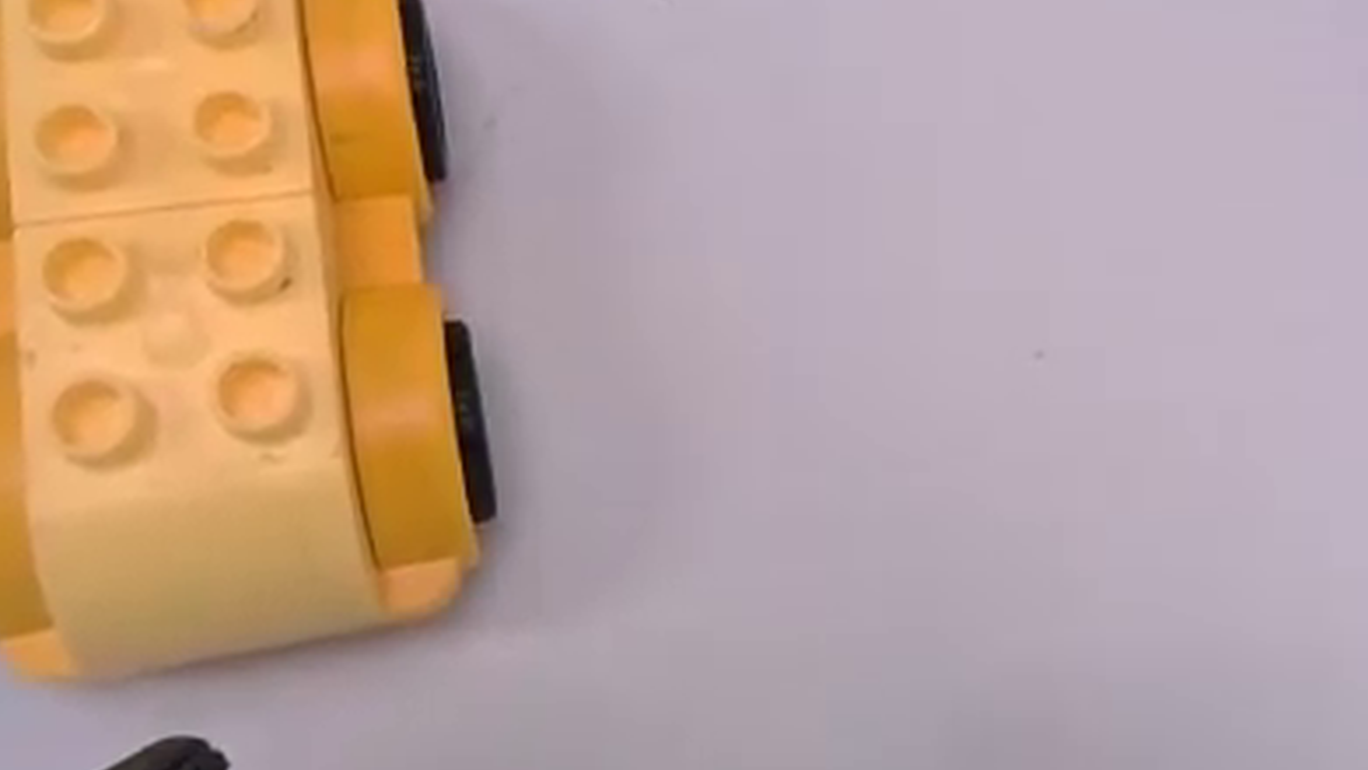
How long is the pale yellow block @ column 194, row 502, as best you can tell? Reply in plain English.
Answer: around 5.1cm
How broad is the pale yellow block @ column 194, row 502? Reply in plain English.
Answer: 3.2cm or so.
